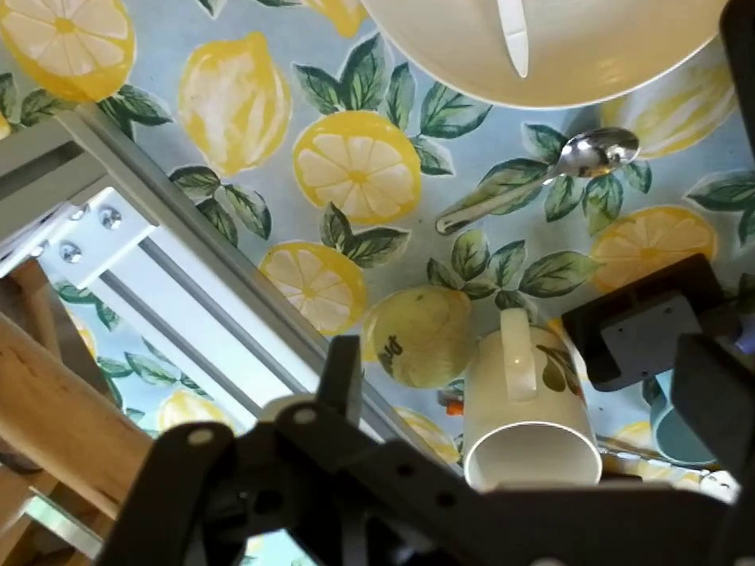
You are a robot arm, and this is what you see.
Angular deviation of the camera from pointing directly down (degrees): 32
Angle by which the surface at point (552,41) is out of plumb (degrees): 66
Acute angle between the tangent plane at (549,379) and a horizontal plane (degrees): 89
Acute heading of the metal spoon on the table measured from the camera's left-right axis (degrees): 36
